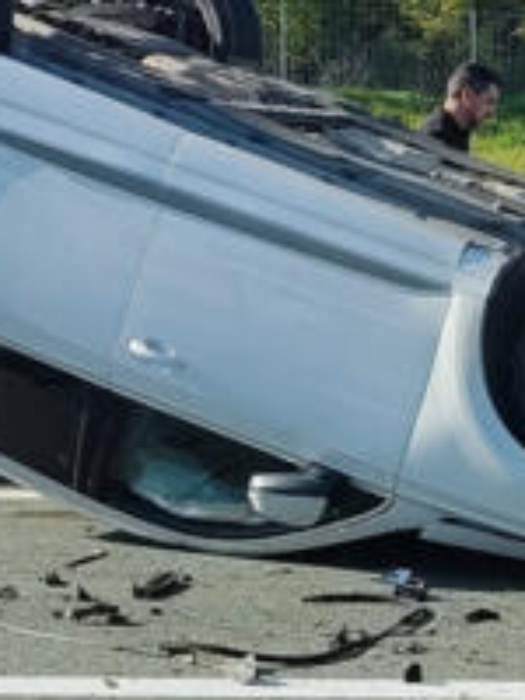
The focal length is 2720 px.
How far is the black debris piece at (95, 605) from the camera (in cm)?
698.6
